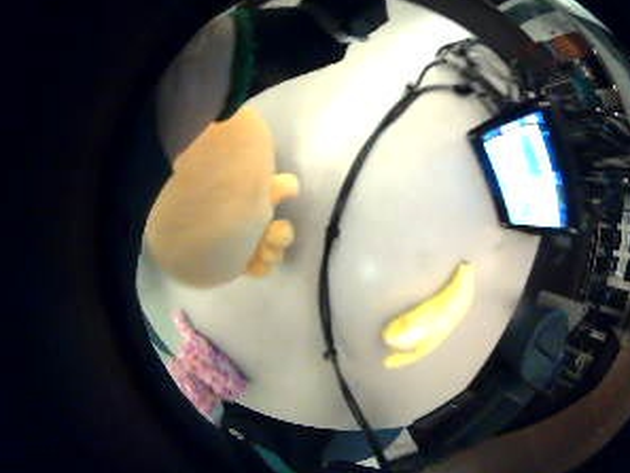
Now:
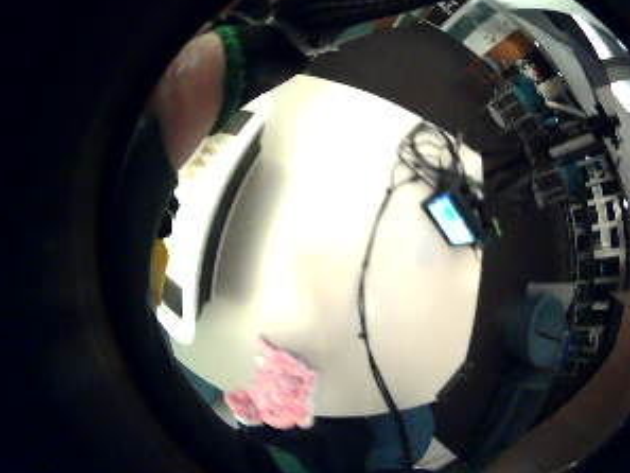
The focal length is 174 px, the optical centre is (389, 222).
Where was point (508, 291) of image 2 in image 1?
hidden
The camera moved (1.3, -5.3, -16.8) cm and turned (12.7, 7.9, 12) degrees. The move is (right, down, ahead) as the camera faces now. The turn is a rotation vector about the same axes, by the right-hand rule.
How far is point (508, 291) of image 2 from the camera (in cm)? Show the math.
Match in image 1: hidden, so can't triangulate
Depth by eye: about 156.1 cm
